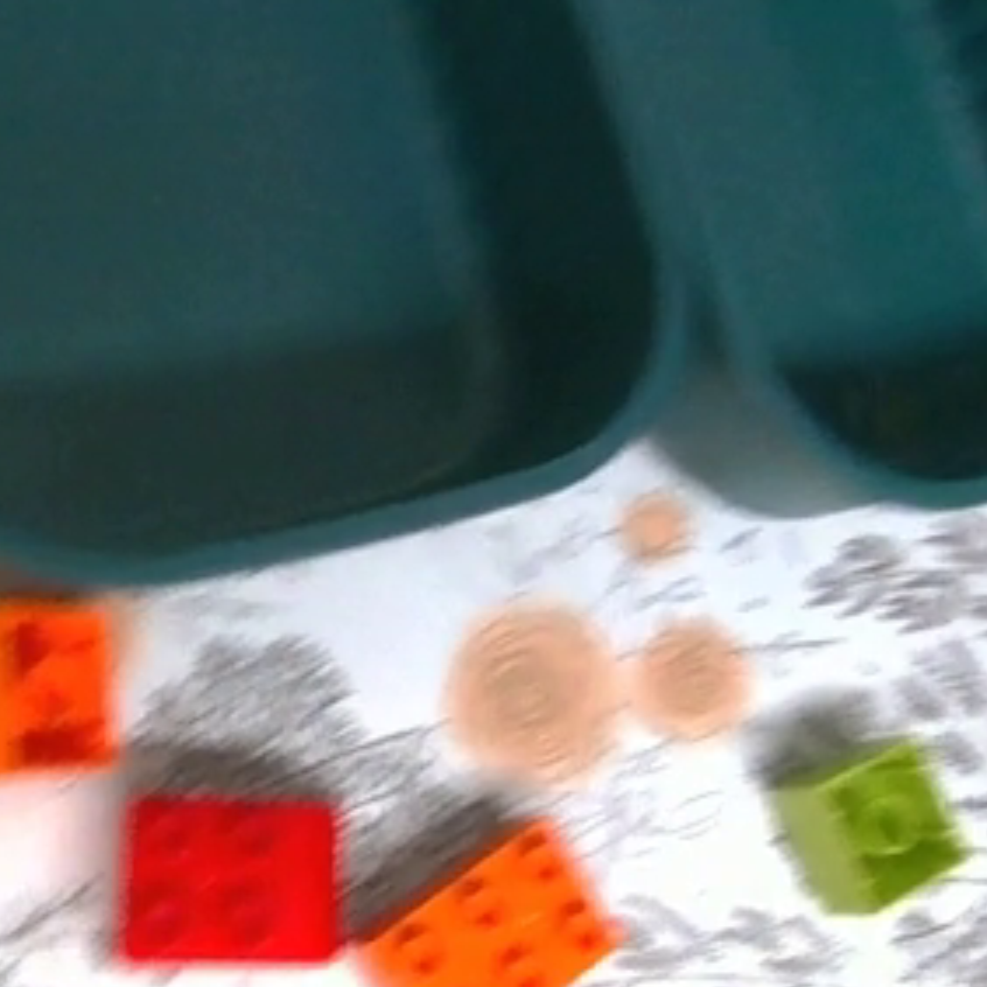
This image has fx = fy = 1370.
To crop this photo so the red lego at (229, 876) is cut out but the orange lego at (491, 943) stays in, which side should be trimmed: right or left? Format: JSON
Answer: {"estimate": "left"}
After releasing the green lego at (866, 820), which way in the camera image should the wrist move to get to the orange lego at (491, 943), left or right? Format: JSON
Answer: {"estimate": "left"}
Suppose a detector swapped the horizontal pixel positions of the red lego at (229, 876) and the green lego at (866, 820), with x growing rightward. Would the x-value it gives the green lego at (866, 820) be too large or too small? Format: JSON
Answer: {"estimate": "too small"}
